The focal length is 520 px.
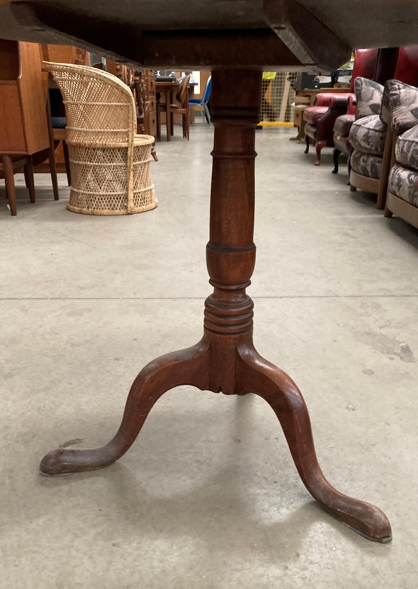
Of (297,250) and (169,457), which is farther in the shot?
(297,250)

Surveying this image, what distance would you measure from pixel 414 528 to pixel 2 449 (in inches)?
29.7

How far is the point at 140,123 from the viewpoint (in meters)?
4.55

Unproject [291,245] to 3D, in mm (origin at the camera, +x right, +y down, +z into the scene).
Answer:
(372, -220, 2342)

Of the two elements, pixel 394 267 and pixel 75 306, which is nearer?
pixel 75 306

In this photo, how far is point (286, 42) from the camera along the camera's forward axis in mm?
540

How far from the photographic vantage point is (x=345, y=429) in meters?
1.08

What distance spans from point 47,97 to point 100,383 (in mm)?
2137

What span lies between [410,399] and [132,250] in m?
1.37

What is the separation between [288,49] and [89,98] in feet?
6.69

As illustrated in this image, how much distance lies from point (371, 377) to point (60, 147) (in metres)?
3.14

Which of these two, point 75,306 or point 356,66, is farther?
point 356,66

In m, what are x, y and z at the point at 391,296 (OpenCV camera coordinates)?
(0.62, 0.01, 1.76)

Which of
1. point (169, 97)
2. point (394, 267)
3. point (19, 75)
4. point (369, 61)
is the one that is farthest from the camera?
point (169, 97)

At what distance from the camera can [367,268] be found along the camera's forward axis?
2.04 metres

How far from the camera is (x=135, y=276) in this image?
6.28 ft

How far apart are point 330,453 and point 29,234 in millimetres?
1859

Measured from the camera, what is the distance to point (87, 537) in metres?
0.80

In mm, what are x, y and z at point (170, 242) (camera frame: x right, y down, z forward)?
(-174, -233, 2338)

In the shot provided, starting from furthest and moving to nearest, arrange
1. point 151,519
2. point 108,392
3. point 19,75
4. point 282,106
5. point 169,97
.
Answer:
point 282,106 > point 169,97 > point 19,75 > point 108,392 > point 151,519

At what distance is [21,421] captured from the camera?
1085 mm

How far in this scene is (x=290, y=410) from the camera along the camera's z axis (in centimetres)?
84

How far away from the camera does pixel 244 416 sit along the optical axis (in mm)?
1126
